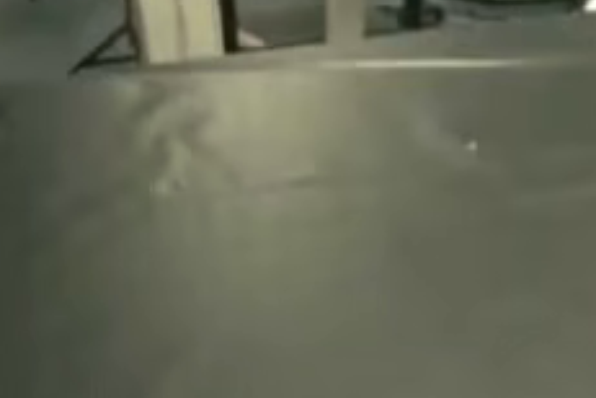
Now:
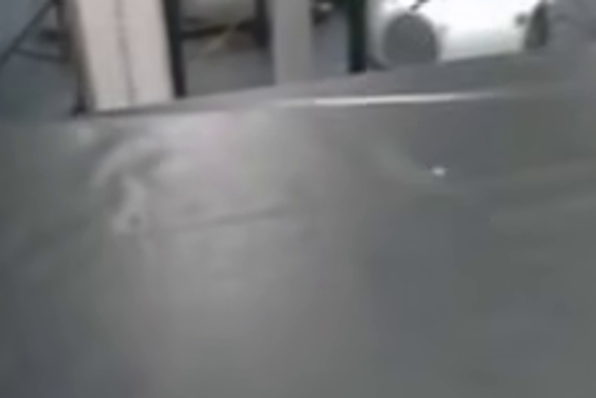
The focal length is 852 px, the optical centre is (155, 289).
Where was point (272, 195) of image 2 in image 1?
[309, 164]
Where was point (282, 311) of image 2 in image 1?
[310, 286]
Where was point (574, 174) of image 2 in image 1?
out of view
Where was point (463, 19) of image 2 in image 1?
out of view
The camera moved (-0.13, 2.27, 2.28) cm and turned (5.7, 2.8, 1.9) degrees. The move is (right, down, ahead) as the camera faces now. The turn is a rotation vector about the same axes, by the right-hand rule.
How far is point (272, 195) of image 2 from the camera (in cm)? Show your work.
Match in image 1: (309, 164)
Lens distortion: small
Corrected for the turn = (309, 164) rotated by (-5.7, -2.8, -1.9) degrees = (262, 246)
Disparity in y = 246 − 195 = 51 px
Pixels from centre = 246 − 289 = -43 px
Depth = (focal length × move down − pixels from centre × move ahead) / disparity = (852 × 2.27 − (-43) × 2.28) / 51 = (1934.04 − (-98.04)) / 51 = 2032.08 / 51 = 39.8 cm
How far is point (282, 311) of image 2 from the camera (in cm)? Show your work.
Match in image 1: (310, 286)
Lens distortion: small
Corrected for the turn = (310, 286) rotated by (-5.7, -2.8, -1.9) degrees = (269, 366)
Disparity in y = 366 − 311 = 55 px
Pixels from centre = 366 − 289 = 77 px
Depth = (focal length × move down − pixels from centre × move ahead) / disparity = (852 × 2.27 − 77 × 2.28) / 55 = (1934.04 − 175.56) / 55 = 1758.48 / 55 = 32.0 cm
